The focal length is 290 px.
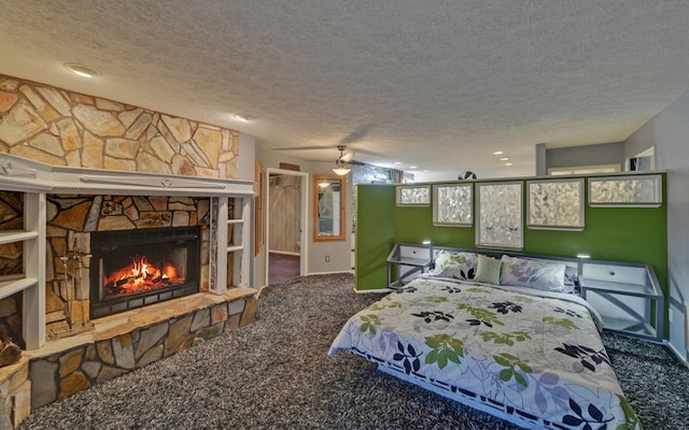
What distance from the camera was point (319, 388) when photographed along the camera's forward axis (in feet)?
7.50

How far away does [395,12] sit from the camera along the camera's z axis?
1.51 meters

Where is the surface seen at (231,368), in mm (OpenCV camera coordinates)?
(-1005, 1371, 2564)

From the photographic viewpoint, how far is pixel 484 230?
4.15m

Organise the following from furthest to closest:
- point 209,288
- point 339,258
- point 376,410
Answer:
1. point 339,258
2. point 209,288
3. point 376,410

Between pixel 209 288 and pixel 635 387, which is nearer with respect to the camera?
pixel 635 387

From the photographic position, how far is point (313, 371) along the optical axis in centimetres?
252

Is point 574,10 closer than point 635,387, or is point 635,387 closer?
point 574,10

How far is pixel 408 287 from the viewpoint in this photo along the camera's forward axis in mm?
3375

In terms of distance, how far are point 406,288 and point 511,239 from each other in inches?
70.2

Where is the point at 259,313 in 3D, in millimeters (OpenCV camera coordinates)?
(-1136, 1324, 3857)

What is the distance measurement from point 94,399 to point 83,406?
0.26 feet

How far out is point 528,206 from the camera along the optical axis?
3.84 metres

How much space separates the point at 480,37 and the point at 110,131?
3322mm

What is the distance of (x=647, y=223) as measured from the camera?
3172mm

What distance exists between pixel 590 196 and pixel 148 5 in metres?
4.53

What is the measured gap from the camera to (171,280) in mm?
3402

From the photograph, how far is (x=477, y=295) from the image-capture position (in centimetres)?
304

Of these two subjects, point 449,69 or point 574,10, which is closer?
point 574,10

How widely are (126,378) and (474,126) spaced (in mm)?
4408

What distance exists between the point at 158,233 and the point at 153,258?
0.31m

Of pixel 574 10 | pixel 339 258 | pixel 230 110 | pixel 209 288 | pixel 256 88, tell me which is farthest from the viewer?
pixel 339 258

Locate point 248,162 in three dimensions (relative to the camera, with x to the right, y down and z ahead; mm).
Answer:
(-1363, -739, 4059)
